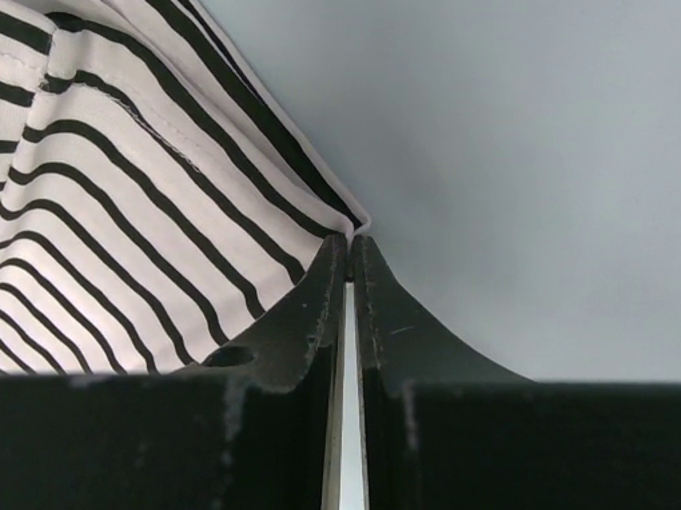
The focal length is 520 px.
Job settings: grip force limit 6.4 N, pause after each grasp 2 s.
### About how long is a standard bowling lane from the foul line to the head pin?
It is about 18.3 metres, or 60 feet, long.

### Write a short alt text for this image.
A dark two-fingered gripper pinches the corner of a black-and-white striped cloth.

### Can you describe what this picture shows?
Two dark gripper fingers are closed on the edge of a white cloth with black stripes, over a plain pale grey-blue surface.

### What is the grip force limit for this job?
6.4 N

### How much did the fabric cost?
The photo can't tell me that.

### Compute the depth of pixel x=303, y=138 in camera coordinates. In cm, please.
16

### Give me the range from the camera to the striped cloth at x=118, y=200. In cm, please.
19

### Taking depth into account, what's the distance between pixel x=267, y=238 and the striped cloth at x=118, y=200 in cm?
7

